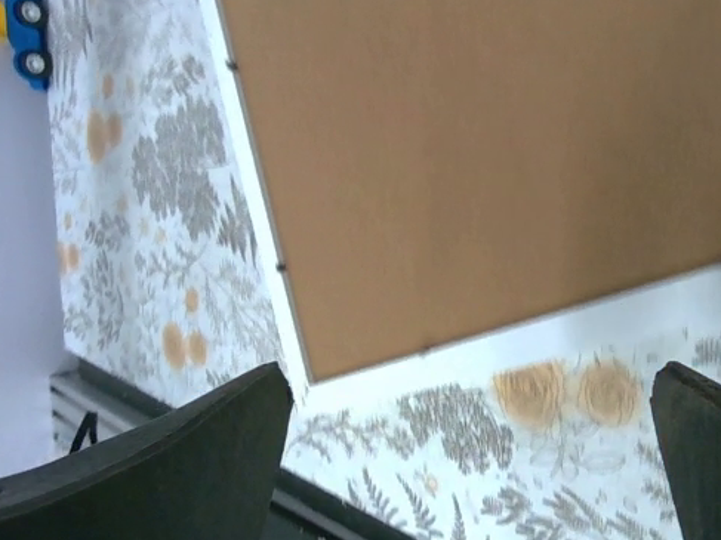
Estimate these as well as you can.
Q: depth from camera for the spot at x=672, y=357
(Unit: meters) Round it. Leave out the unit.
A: 0.24
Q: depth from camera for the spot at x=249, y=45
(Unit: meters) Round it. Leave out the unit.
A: 0.41
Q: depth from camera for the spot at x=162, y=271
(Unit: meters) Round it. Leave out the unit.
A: 0.57
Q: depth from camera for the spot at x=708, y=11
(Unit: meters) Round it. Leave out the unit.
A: 0.21
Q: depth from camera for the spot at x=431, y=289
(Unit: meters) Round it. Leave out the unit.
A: 0.31
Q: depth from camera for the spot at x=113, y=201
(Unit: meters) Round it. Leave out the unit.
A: 0.63
